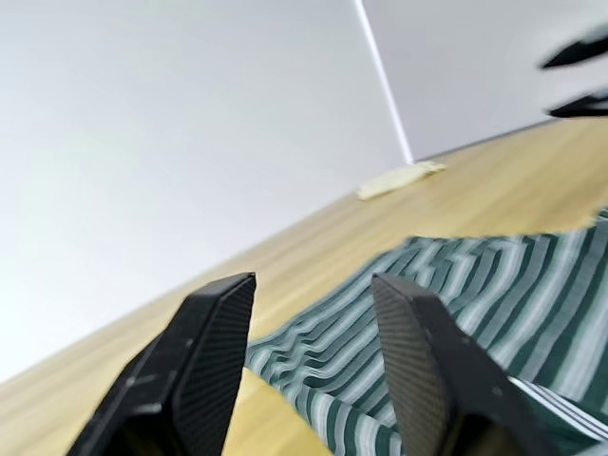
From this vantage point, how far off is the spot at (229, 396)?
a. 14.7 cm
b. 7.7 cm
b
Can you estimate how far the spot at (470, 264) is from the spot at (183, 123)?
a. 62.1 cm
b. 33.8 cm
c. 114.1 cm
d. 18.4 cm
a
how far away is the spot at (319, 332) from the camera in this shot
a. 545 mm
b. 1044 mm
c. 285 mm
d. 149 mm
c
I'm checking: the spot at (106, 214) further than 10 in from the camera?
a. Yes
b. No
a
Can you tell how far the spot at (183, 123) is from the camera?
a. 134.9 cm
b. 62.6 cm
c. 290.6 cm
b
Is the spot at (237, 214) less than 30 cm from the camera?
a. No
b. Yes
a
